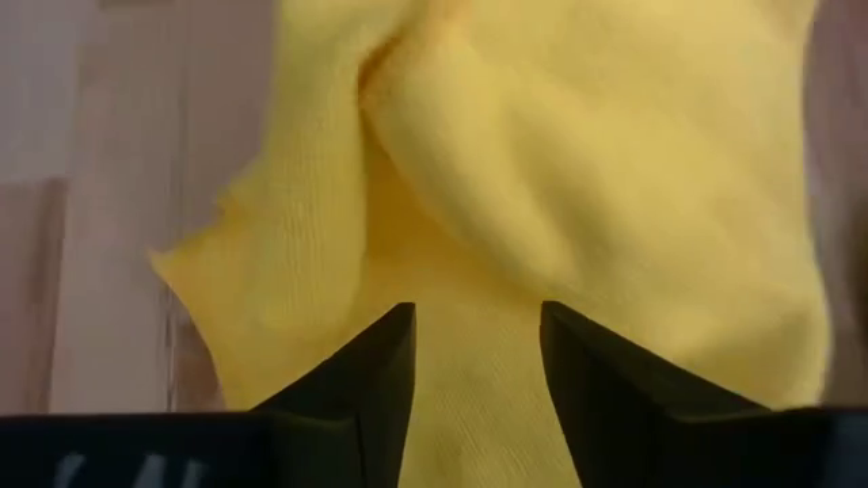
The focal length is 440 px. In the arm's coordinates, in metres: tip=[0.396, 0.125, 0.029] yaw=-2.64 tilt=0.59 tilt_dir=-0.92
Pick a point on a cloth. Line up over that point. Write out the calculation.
Cloth: at (532, 151)
Going straight down, the gripper lands at: (483, 326)
Gap right in the picture ≈ 0.015 m
Gap up in the picture ≈ 0.053 m
Picture right, in the arm's axes = (cos(yaw), sin(yaw)) = (cos(-2.64), sin(-2.64)) = (-0.877, -0.481)
Picture up, in the arm's axes = (-sin(yaw), cos(yaw)) = (0.481, -0.877)
Move = gap right × picture right + gap up × picture up = 0.015 × (-0.877, -0.481) + 0.053 × (0.481, -0.877) = (0.012, -0.054) m
Goal = tip + move = (0.396, 0.125) + (0.012, -0.054) = (0.408, 0.071) m
Length of the move = √(0.012² + (-0.054)²) = 0.055 m
Lined up before moving (within 0.02 m)? 0.055 ≥ 0.02, so no
